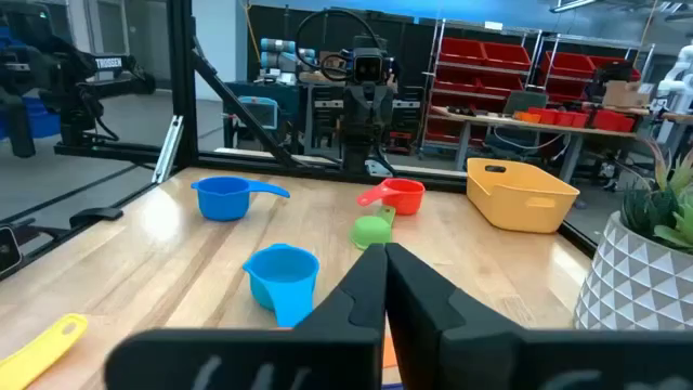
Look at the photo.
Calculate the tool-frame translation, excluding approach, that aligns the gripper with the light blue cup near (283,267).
Go 8 cm to the left and 15 cm down.
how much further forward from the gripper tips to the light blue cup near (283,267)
Roughly 24 cm.
